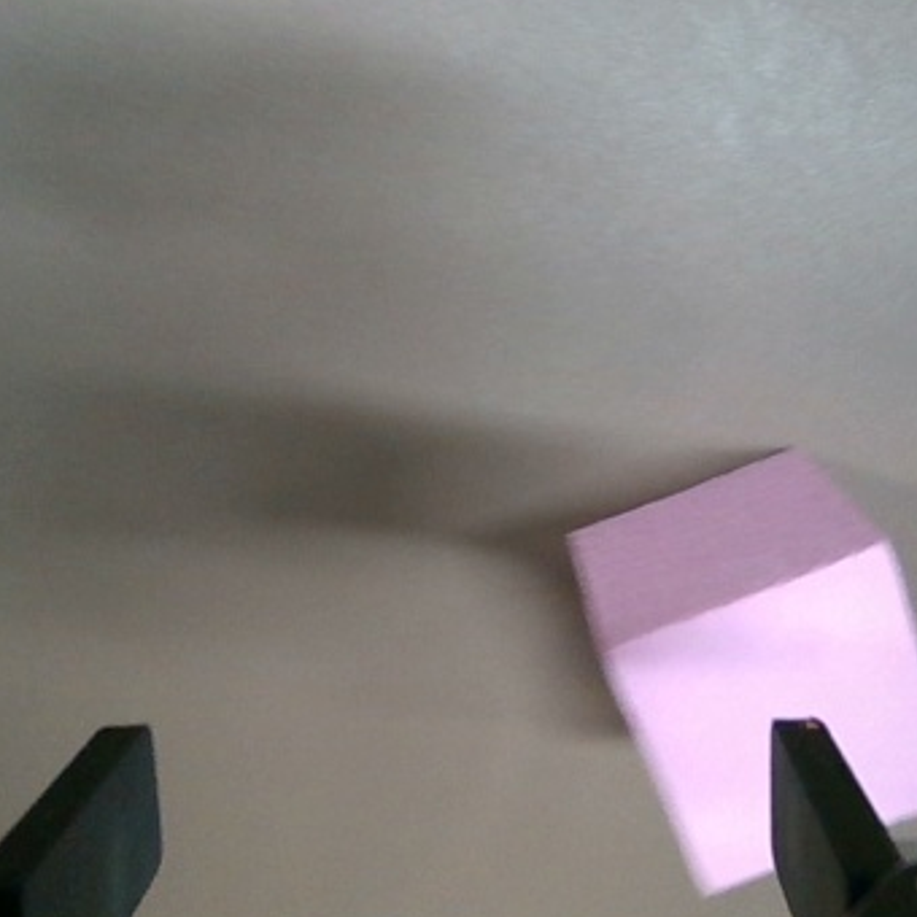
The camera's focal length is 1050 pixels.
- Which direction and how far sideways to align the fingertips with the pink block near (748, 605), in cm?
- Compared with the fingertips, the pink block near (748, 605) sits off to the side by 5.2 cm to the right.
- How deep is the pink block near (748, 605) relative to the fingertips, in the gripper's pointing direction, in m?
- Measured along the approach axis, the fingertips are short of the pink block near (748, 605) by 0.037 m.
